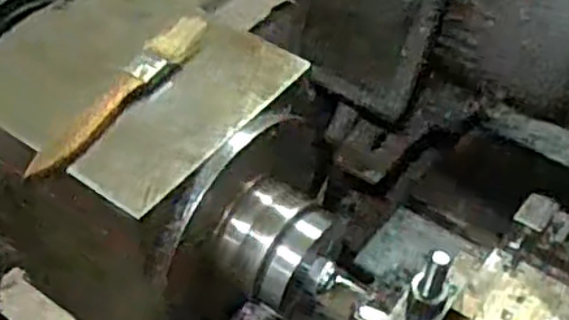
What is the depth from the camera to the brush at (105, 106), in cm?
43.9
